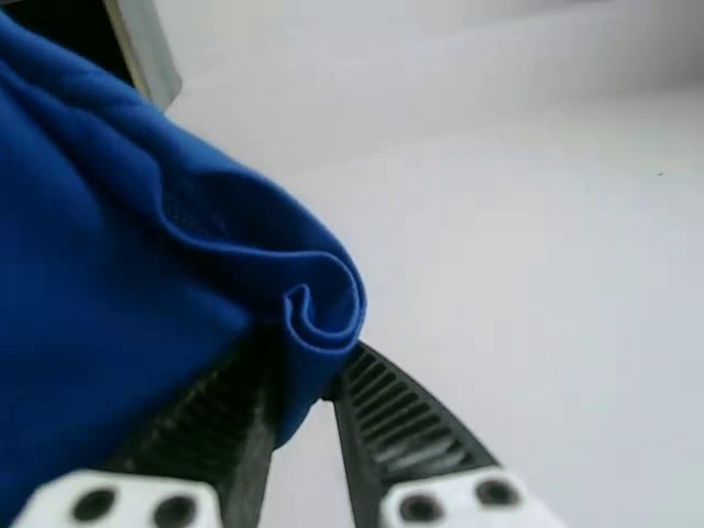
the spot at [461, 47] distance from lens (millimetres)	1249
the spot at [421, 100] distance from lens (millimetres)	1290
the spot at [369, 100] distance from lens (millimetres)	1305
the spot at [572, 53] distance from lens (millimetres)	1237
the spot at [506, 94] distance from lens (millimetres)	1272
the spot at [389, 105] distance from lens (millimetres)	1302
